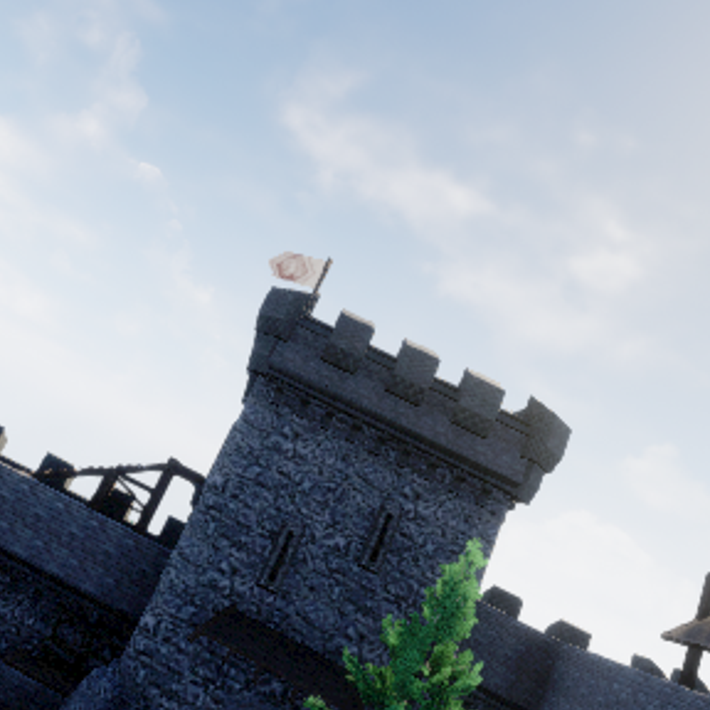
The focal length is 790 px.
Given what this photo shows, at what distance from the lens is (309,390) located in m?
28.8

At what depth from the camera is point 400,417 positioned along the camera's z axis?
29106mm

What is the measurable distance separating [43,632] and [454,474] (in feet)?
52.8

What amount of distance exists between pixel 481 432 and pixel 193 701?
13.0 m

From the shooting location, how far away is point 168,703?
26.6m

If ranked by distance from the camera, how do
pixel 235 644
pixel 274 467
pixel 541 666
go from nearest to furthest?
pixel 235 644, pixel 274 467, pixel 541 666

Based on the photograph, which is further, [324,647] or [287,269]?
[287,269]

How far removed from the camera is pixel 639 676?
25264 mm

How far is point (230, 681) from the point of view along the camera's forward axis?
2708cm

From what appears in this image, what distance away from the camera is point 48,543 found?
29682mm

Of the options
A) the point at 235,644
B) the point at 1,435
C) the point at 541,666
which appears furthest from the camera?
the point at 1,435

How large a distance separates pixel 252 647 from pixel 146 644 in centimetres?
348

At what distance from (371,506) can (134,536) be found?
9.08 m

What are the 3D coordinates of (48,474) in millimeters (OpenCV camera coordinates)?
(-12289, 4686, 31062)

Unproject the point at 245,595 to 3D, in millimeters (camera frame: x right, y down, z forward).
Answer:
(-3860, 7884, 27617)

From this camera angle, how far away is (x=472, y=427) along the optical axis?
29141 mm

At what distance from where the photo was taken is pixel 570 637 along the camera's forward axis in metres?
36.0

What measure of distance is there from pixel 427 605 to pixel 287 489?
8.80 m

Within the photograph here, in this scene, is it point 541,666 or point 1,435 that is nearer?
point 541,666

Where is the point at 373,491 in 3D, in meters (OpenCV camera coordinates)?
(0.45, 4.64, 28.96)

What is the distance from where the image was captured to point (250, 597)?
27.6 meters

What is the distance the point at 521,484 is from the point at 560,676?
6.44 meters
